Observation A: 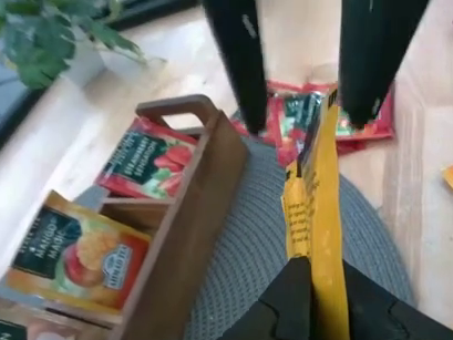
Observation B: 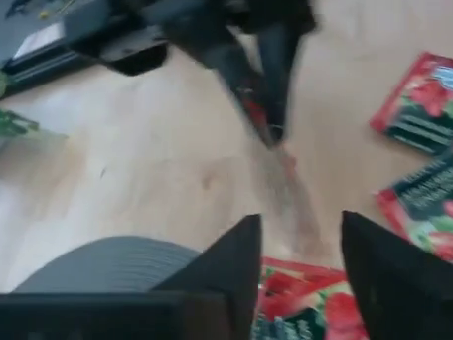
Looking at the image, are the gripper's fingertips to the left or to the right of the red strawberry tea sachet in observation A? right
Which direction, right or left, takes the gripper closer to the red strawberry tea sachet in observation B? right
